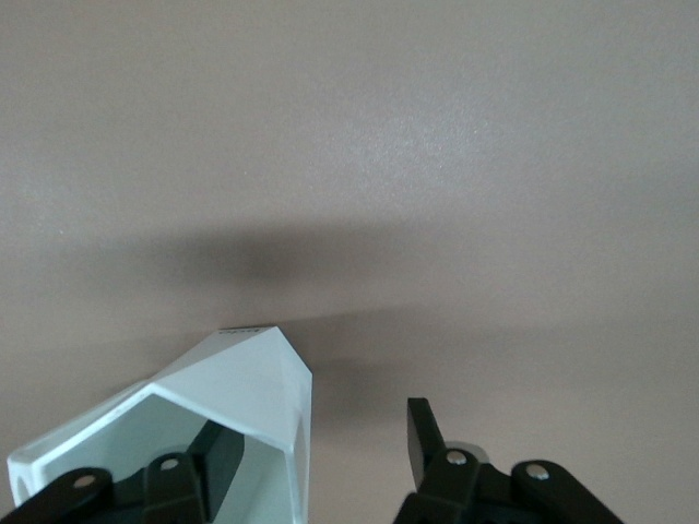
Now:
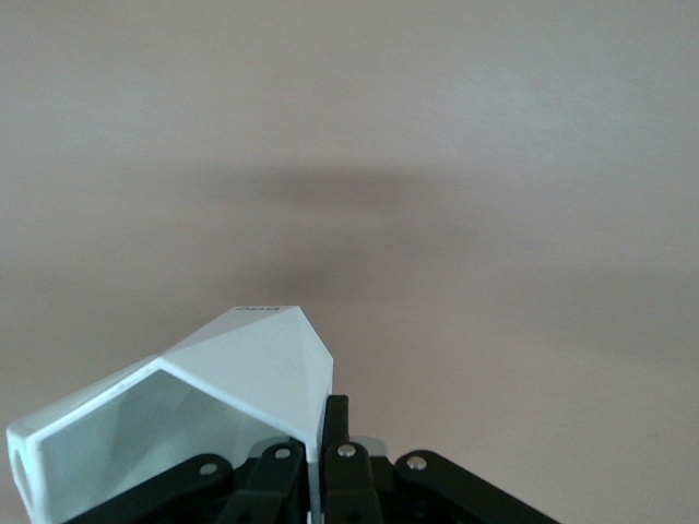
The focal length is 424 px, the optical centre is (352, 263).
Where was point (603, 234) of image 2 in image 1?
[447, 244]
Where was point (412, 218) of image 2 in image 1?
[137, 272]
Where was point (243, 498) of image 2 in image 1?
on the gripper
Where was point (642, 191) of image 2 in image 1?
[488, 165]
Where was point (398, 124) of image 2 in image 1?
[73, 114]
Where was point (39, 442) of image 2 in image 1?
moved
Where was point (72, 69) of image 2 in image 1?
out of view
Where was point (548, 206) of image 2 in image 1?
[352, 213]
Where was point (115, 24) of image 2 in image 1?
out of view
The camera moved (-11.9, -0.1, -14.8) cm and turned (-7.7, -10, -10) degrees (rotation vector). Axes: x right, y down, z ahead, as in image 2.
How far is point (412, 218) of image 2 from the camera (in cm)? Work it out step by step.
Same point in image 1: (137, 272)
Lens distortion: small
Corrected for the turn = (137, 272) rotated by (7.7, 10, 10) degrees = (228, 187)
Shift in x = 228 − 412 = -184 px
Pixels from centre = 228 − 352 = -124 px
Depth = (focal length × move right − pixels from centre × move ahead) ÷ shift = (424 × (-11.9) − (-124) × (-14.8)) ÷ (-184) = (-5045.6 − 1835.2) ÷ (-184) = -6880.8 ÷ (-184) = 37.4 cm
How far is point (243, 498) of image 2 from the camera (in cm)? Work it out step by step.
Same point in image 1: it moves with the camera, so can't triangulate
Depth by eye ≈ 9.1 cm
